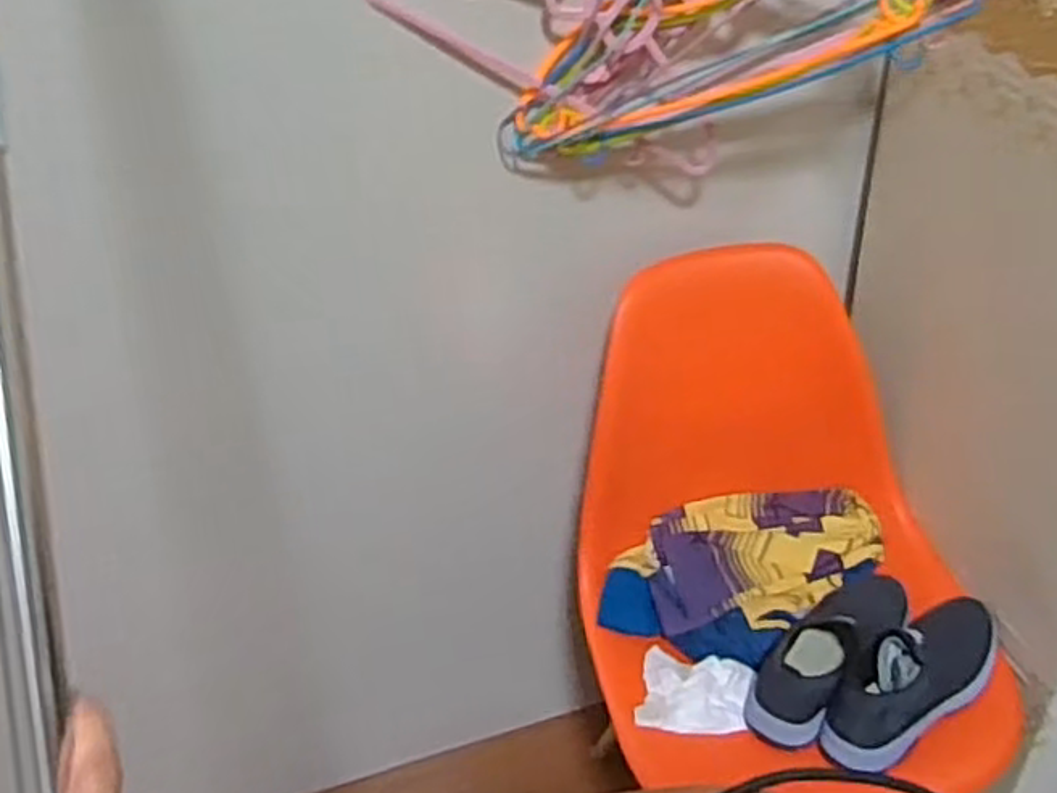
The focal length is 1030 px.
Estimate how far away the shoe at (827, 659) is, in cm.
115.9
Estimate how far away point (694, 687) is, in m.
1.139
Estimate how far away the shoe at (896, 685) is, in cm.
111.8
